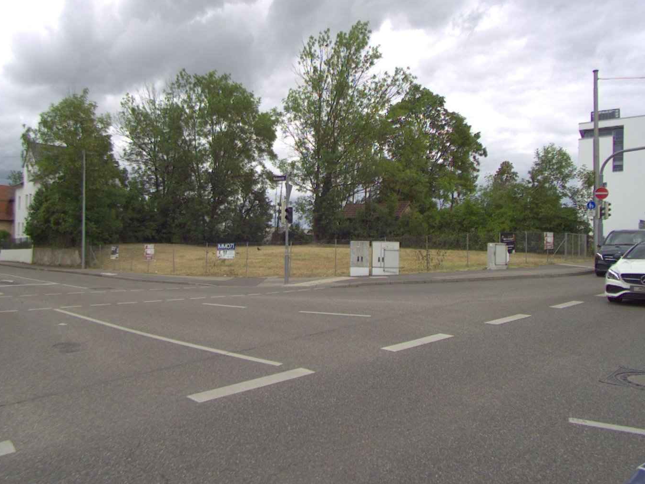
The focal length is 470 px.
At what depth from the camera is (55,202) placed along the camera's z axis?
120 feet

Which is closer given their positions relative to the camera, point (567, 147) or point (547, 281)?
point (547, 281)

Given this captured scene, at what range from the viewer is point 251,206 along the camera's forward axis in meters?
47.6

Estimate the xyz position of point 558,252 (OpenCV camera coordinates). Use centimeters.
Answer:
(1485, 63, 3175)

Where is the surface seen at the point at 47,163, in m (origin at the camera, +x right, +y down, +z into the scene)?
(-19.39, -5.33, 31.50)

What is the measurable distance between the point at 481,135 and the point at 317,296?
165 feet

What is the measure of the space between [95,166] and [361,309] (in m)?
28.7

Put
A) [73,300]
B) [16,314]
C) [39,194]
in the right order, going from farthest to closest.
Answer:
1. [39,194]
2. [73,300]
3. [16,314]

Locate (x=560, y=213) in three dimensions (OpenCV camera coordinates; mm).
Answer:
(15351, -1768, 32507)

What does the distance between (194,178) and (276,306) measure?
125ft

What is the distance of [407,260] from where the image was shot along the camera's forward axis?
2425cm

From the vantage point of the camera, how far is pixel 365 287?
51.0 feet

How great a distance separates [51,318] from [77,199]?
2855cm

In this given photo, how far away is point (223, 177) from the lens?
46146 millimetres

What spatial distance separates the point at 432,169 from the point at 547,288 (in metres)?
35.0

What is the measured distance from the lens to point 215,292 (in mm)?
14323

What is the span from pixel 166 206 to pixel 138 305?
36.8 metres

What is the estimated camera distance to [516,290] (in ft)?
44.6

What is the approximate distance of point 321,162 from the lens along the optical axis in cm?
3411

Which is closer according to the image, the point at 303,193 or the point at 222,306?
the point at 222,306

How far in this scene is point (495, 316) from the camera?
9.03 metres

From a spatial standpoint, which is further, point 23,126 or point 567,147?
point 23,126

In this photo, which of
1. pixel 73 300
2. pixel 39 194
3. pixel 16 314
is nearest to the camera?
pixel 16 314
